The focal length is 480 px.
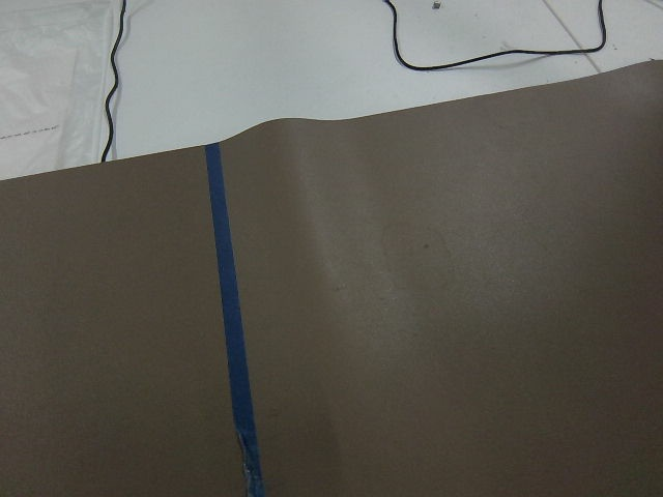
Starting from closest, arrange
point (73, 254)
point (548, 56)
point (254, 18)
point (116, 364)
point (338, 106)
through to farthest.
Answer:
point (116, 364) < point (73, 254) < point (338, 106) < point (548, 56) < point (254, 18)

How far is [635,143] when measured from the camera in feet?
1.087

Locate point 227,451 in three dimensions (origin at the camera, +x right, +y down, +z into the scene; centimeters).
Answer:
(-5.1, 9.8, 23.6)

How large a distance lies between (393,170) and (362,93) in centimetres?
23.1

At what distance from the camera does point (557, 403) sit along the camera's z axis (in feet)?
0.797

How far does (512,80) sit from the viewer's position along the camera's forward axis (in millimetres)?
532

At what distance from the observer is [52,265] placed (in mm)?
294

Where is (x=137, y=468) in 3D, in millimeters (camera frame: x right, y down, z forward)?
(-94, 105, 233)

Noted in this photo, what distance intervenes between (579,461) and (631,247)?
0.438ft

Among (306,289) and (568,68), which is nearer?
(306,289)

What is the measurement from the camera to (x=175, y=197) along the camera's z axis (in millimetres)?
318

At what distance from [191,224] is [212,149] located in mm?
63

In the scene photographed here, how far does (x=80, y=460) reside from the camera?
236mm

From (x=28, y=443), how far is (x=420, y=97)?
1.494 ft

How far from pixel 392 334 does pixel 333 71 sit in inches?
14.75

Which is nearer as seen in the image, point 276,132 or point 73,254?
point 73,254

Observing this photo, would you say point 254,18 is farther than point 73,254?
Yes

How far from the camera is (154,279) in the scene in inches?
11.29

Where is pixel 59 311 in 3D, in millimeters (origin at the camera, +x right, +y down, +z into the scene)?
(-157, 35, 278)

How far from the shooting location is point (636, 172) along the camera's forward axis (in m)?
0.318

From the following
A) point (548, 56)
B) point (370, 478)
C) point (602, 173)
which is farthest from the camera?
point (548, 56)

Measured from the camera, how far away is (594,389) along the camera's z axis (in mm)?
246

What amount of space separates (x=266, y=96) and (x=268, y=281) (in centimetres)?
30.5
